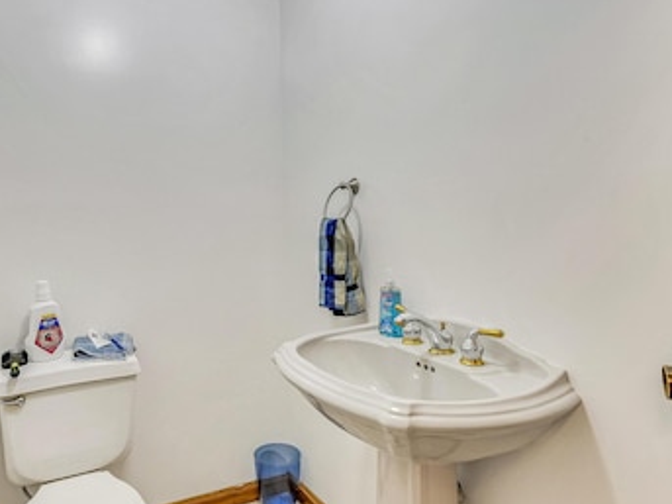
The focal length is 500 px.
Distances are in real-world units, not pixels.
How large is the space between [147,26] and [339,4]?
747 mm

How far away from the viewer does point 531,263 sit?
1.29m

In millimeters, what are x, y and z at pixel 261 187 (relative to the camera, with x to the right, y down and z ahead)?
(-340, -287, 2164)

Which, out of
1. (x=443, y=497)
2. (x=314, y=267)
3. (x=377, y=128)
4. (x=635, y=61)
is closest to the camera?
(x=635, y=61)

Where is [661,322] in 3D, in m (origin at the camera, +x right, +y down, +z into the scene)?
(0.59, 0.12, 1.07)

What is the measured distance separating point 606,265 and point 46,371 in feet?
5.29

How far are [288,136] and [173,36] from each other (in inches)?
24.8

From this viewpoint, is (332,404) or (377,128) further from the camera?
(377,128)

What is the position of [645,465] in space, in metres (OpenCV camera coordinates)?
(0.57, 0.40, 1.11)

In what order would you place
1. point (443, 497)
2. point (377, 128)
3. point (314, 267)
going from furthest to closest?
1. point (314, 267)
2. point (377, 128)
3. point (443, 497)

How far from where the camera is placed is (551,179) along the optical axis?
4.05 ft

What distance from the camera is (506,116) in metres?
1.32

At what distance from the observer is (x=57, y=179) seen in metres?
1.70

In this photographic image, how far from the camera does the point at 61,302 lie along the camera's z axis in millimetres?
1736

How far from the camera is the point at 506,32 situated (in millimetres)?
1297

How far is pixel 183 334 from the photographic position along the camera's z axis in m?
2.02

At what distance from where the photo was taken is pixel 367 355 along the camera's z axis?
1.58m

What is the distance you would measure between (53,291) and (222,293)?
0.67 m

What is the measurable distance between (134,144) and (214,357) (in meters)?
0.95

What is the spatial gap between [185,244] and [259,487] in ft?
3.63

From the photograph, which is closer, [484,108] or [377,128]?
[484,108]

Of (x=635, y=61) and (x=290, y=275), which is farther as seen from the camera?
(x=290, y=275)

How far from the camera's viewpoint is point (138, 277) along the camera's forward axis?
6.22 feet
